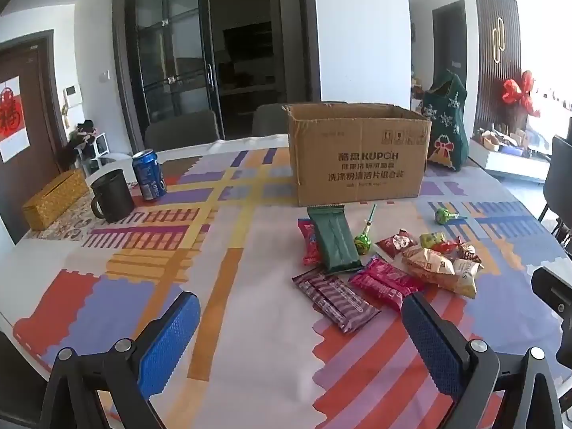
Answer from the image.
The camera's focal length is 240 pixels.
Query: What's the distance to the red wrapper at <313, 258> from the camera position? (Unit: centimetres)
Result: approx. 29.3 centimetres
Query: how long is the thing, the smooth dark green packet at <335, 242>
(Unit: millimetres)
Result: approx. 87 millimetres
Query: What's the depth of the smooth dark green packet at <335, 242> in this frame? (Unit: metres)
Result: approx. 0.290 metres
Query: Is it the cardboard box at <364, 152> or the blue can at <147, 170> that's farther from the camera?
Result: the blue can
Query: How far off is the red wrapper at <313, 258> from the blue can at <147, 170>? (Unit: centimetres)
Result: approx. 40.1 centimetres
